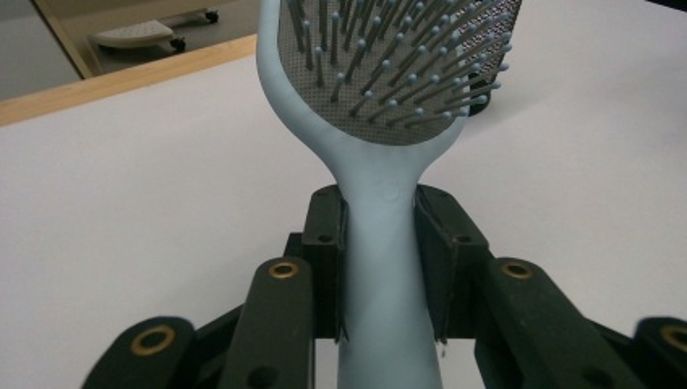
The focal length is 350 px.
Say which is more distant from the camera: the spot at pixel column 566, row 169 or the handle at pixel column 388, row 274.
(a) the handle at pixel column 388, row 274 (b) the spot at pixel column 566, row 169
b

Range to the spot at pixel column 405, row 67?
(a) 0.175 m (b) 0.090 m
b

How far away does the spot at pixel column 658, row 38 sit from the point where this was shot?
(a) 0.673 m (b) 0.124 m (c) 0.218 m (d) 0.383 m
d

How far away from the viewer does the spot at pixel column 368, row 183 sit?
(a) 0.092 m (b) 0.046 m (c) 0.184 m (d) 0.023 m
a

